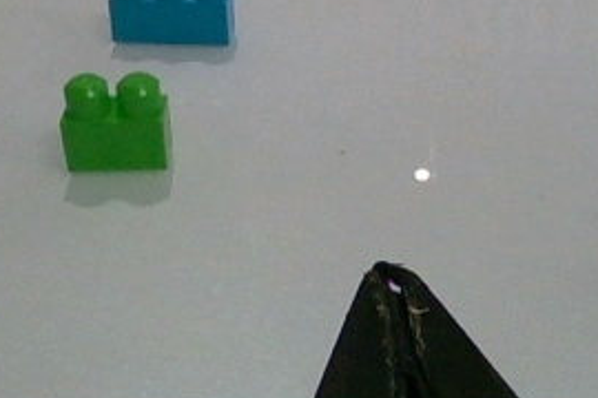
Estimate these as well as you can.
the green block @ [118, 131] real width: 66 mm
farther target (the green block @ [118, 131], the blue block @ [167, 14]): the blue block
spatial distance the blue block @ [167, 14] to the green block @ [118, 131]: 175 mm
